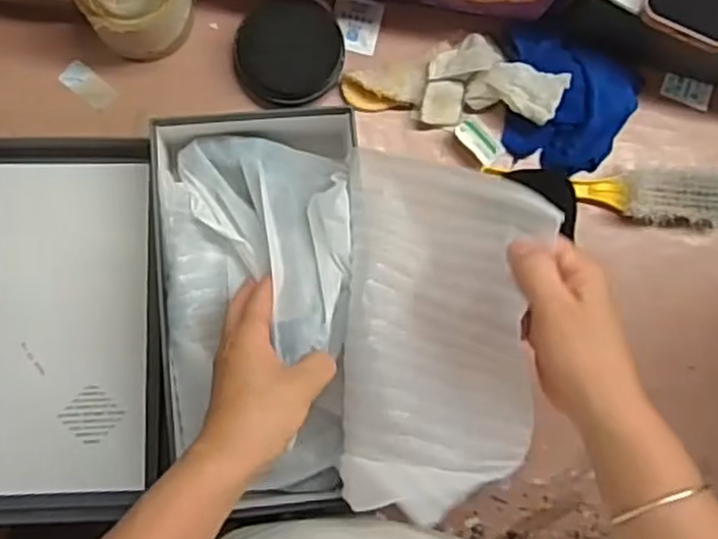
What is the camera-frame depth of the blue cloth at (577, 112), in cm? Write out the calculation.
Opposite edges: (567, 38), (569, 176)
Actual size across the line of sight ≈ 12.2 cm
Size in the image = √((569 − 567)² + (176 − 38)²) = 138 px
Focal length ≈ 750 px
Depth = focal length × actual size ÷ size in the image = 750 × 12.2 ÷ 138 = 66.3 cm
